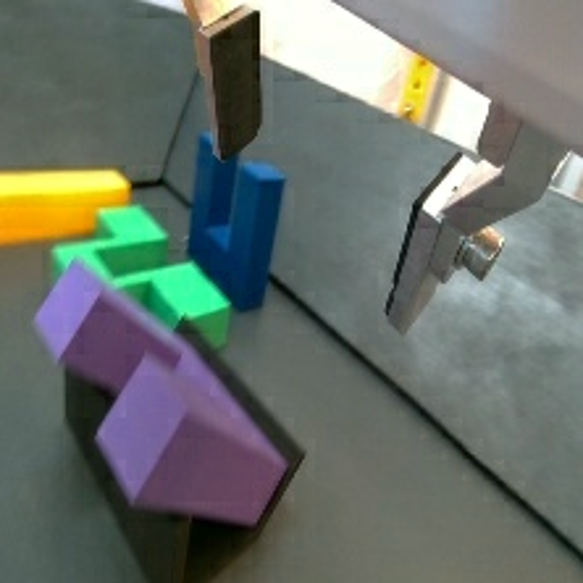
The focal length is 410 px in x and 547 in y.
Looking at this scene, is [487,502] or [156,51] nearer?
[487,502]

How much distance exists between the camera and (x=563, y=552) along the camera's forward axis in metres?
0.280

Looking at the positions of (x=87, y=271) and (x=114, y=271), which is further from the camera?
(x=114, y=271)

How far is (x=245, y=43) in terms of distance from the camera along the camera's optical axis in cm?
14.1

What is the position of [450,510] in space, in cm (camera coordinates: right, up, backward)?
(10.9, -11.3, -28.1)

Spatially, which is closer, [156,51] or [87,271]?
[87,271]

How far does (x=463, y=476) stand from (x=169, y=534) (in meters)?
0.227

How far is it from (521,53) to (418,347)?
314 millimetres

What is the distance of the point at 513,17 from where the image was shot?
6.4 cm

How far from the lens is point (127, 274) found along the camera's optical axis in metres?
0.373

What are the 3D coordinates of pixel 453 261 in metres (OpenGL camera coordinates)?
(0.039, 0.006, -0.100)

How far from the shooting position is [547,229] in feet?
1.190

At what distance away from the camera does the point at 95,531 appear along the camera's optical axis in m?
0.208

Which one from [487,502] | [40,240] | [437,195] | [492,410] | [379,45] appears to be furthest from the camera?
[379,45]

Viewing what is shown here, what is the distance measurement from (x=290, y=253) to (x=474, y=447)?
228 mm

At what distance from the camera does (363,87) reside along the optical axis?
21.87 inches

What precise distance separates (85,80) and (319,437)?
0.438 meters

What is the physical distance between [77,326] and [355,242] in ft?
0.965

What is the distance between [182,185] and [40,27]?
0.207 m

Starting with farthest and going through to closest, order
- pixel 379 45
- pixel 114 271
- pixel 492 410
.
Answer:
pixel 379 45
pixel 114 271
pixel 492 410

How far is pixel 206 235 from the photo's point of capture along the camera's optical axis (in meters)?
0.414

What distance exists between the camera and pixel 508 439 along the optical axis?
0.315m

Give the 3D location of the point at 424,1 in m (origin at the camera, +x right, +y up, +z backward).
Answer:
(0.023, 0.038, -0.072)
